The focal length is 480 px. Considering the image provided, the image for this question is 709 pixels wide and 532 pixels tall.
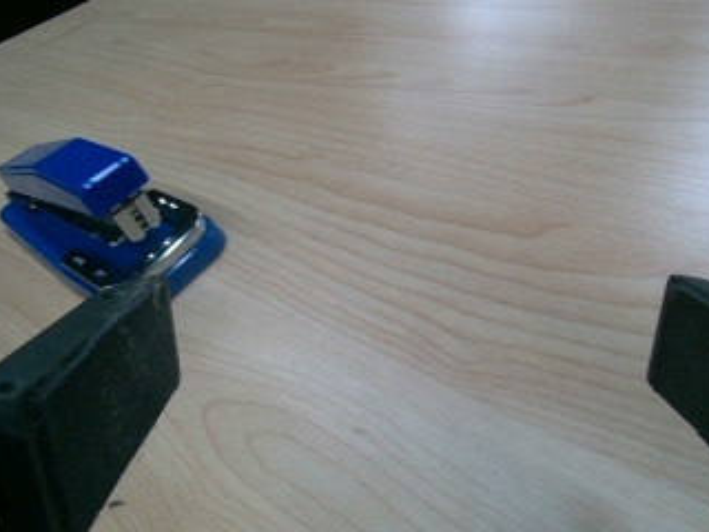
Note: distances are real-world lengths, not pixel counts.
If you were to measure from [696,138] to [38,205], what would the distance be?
305mm

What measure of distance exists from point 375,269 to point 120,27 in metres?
0.462

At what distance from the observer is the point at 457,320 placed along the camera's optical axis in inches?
6.51

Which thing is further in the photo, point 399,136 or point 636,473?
point 399,136

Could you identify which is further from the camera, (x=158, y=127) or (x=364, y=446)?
(x=158, y=127)

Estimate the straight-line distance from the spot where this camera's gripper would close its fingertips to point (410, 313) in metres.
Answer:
0.061

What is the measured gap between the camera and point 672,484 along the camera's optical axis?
0.383 ft

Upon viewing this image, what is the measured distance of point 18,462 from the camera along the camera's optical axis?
5.5cm

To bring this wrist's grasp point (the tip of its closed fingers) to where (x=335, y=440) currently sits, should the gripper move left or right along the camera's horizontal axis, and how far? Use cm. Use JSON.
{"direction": "left", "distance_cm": 1.9}

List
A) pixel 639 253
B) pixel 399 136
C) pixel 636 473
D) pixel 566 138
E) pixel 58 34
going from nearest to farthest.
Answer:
pixel 636 473 < pixel 639 253 < pixel 566 138 < pixel 399 136 < pixel 58 34

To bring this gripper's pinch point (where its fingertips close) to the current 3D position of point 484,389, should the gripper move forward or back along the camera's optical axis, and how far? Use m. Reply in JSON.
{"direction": "forward", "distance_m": 0.034}

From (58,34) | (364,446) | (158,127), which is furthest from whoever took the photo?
(58,34)

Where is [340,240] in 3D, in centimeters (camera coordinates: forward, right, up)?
(20.6, -0.6, 1.1)

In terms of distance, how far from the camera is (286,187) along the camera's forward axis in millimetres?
242

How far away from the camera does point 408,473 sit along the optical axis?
0.133m

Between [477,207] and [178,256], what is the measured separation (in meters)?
0.128

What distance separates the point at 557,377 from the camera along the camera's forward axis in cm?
14.3

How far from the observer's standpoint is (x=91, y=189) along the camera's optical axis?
0.578ft

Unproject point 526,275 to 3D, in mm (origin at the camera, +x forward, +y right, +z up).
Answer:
(172, 62, -4)

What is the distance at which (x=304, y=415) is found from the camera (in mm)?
153

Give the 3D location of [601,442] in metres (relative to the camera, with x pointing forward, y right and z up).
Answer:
(0.127, 0.067, -0.048)

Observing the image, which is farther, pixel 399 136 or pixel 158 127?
pixel 158 127

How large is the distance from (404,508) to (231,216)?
158 millimetres

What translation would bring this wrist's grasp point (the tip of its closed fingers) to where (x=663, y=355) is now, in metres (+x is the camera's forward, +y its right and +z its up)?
(-0.026, 0.044, -0.008)

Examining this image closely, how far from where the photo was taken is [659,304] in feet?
0.499

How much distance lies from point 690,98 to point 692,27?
79mm

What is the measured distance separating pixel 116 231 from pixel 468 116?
18.0 centimetres
